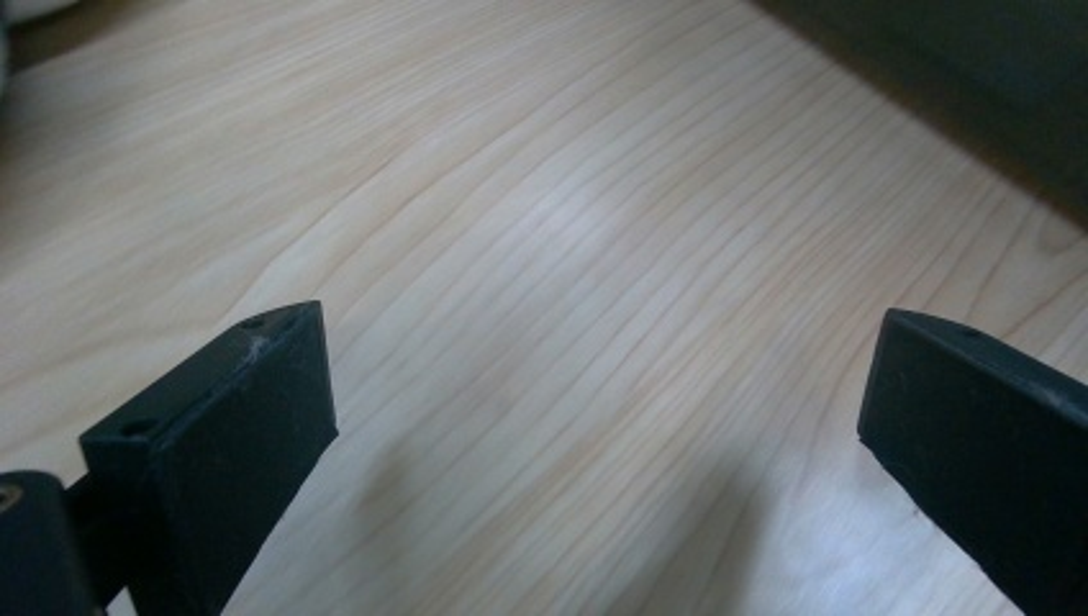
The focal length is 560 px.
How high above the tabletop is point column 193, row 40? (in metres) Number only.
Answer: 0.000
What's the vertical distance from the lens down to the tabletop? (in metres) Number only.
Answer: 0.114
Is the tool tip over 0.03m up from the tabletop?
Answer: no
